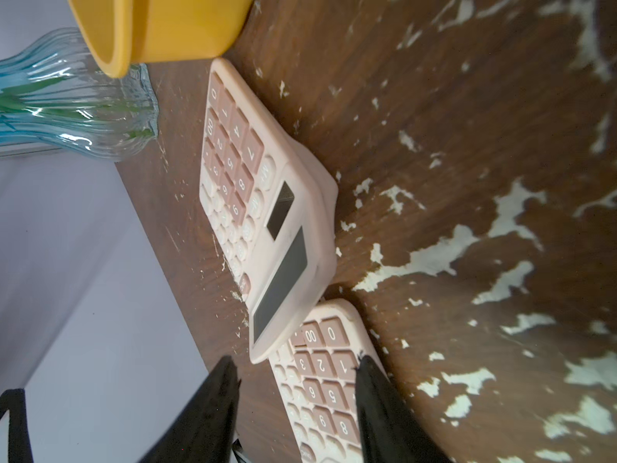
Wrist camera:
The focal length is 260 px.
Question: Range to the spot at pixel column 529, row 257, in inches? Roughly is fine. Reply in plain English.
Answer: The spot at pixel column 529, row 257 is at a depth of 3 inches.

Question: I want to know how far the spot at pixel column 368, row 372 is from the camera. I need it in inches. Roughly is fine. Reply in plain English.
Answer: The spot at pixel column 368, row 372 has a depth from the camera of 3 inches.

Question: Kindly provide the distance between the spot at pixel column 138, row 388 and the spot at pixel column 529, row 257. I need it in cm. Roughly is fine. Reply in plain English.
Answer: Straight-line distance, the spot at pixel column 138, row 388 to the spot at pixel column 529, row 257: 62 centimeters.

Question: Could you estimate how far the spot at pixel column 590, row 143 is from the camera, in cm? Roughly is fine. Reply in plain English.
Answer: From the lens, the spot at pixel column 590, row 143 is about 7 centimeters away.

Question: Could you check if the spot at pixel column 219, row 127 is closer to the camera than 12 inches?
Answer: yes

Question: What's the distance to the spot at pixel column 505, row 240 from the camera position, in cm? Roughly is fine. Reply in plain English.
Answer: Seen from the camera, the spot at pixel column 505, row 240 lies at a depth of 9 centimeters.

